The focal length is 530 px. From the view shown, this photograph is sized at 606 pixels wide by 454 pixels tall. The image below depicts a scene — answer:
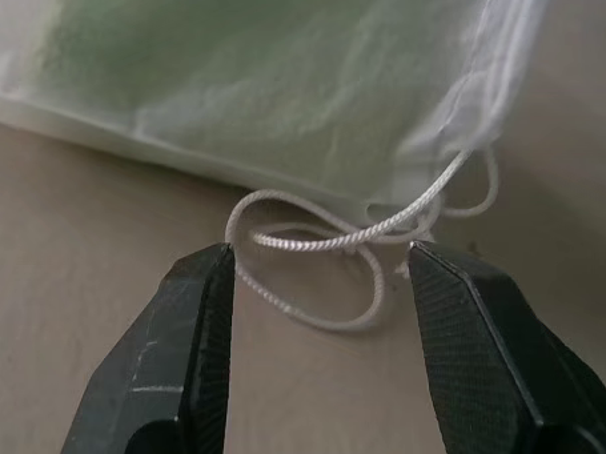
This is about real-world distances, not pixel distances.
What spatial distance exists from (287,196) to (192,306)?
0.10m

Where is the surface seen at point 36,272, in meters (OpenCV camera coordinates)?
(-0.071, 0.012, 0.136)

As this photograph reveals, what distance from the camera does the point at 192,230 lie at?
161mm

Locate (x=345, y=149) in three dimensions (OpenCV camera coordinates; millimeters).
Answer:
(13, -25, 171)

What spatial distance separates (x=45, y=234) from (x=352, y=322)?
0.307 ft

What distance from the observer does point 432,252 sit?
97mm

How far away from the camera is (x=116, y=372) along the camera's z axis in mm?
66

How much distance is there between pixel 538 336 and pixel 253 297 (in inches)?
3.97

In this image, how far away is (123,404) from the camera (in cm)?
6.1

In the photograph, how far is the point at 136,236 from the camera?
0.502 feet

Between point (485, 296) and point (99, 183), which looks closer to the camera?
point (485, 296)

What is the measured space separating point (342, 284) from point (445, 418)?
0.09 meters

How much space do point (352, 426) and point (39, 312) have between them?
8.8 cm

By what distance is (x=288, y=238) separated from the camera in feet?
0.58

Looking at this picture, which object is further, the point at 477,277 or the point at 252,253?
the point at 252,253

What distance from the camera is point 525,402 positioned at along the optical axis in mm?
62

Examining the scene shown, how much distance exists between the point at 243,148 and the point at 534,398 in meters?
0.12

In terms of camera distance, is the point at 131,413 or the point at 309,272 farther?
the point at 309,272

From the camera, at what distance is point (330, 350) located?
15.9 cm

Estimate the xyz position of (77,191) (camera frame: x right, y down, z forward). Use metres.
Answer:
(-0.067, -0.011, 0.153)

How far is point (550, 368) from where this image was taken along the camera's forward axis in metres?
0.07
